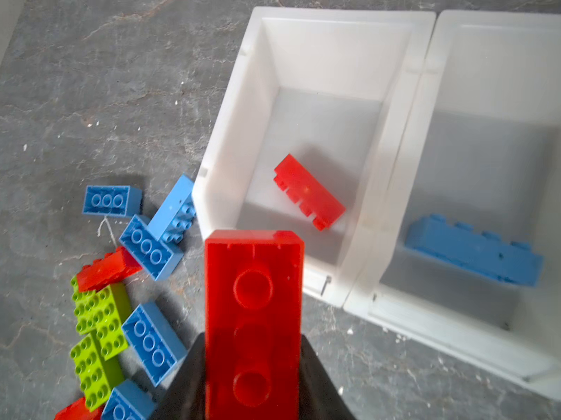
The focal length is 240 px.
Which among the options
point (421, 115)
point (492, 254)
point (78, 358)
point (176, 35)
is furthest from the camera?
point (176, 35)

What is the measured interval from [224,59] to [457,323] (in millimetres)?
306

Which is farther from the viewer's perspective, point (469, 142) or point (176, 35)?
point (176, 35)

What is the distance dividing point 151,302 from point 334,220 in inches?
7.78

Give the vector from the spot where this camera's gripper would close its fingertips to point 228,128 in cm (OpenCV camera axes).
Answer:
(-2.6, -10.5, 7.2)

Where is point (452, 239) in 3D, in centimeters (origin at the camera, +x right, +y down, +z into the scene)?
(11.2, 1.8, 17.1)

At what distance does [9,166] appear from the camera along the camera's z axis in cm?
31.4

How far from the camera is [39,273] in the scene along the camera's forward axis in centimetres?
27.4

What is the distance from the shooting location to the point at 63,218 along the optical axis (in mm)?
279

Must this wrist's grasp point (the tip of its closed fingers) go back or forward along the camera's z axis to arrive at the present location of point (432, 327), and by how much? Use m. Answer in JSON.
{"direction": "forward", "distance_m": 0.066}

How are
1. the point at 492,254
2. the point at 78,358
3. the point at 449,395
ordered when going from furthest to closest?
the point at 78,358 → the point at 449,395 → the point at 492,254

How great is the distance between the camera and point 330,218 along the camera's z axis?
185 mm

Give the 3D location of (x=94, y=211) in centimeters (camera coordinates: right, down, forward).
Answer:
(-21.7, 0.2, 25.1)

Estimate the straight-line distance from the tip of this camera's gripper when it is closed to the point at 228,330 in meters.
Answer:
0.03

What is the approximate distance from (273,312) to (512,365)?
16.7 cm

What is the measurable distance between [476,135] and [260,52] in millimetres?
182

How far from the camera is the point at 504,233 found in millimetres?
195

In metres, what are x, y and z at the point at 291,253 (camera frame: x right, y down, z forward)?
(0.003, 0.012, 0.072)

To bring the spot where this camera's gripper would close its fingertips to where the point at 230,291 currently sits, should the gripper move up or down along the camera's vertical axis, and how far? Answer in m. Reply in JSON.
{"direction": "up", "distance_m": 0.027}

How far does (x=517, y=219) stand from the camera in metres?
0.20

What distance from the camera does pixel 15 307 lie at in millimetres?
274

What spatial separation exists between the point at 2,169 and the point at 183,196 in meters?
0.36

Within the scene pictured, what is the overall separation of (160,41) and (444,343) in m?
0.41

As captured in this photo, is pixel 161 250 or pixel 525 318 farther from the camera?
pixel 161 250

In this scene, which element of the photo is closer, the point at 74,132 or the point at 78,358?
the point at 78,358

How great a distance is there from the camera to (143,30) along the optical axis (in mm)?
298

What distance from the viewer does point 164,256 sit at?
224mm
